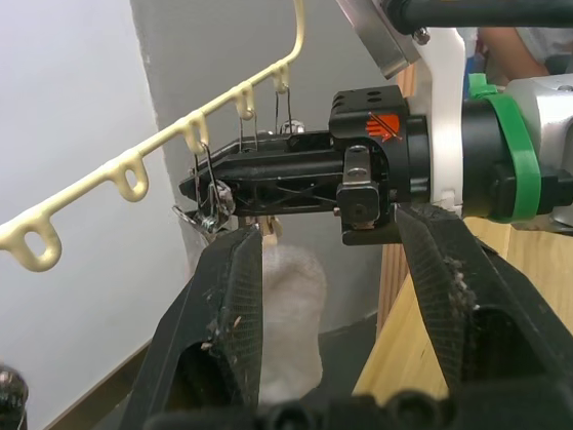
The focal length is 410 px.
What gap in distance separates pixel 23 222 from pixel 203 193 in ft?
0.212

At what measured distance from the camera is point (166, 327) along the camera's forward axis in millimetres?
70

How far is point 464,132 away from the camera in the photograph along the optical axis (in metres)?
0.139

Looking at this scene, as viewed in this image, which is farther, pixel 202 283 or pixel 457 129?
pixel 457 129

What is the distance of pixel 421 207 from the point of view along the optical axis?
9.7 cm

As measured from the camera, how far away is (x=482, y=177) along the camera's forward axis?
0.139m

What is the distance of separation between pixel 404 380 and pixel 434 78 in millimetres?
307

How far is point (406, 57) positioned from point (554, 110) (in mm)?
53

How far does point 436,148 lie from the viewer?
0.138m

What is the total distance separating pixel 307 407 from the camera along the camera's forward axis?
58 millimetres

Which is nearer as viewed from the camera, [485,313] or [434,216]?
[485,313]

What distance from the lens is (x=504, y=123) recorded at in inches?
5.41

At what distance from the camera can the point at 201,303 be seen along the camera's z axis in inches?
2.81

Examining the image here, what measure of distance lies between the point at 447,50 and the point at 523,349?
0.101m

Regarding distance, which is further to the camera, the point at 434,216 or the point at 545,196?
the point at 545,196

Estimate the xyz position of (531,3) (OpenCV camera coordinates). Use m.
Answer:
(0.060, -0.051, 0.094)

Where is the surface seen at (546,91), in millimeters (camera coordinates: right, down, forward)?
(90, -43, 134)
